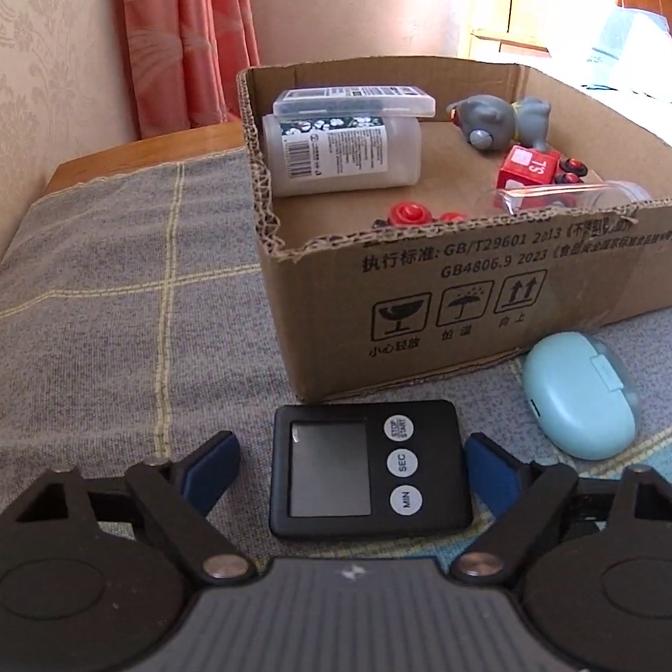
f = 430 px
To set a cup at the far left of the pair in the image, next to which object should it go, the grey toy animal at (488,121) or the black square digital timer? the black square digital timer
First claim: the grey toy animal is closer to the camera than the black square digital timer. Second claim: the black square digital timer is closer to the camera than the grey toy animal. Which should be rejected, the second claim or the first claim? the first claim
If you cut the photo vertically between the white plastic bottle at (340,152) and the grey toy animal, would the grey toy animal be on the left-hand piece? no
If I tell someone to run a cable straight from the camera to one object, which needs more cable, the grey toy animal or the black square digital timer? the grey toy animal
